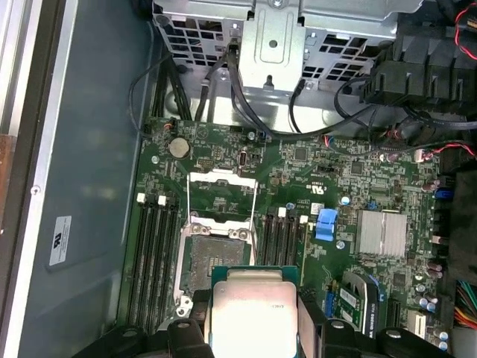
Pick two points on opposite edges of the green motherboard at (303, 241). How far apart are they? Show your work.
Actual span ≈ 30.0 cm
Endpoints: (131, 222), (431, 256)
Span in the image = √((431 − 131)² + (256 − 222)²) = 302 px
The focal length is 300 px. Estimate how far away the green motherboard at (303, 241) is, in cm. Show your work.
Depth = focal length × actual span / span in the image = 300 × 30.0 / 302 = 29.8 cm
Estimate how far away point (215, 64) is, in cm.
30.5
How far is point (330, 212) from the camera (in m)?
0.287
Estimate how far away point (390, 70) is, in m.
0.228
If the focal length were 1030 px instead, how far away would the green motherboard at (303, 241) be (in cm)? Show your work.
Depth = focal length × actual span / span in the image = 1030 × 30.0 / 302 = 102.3 cm
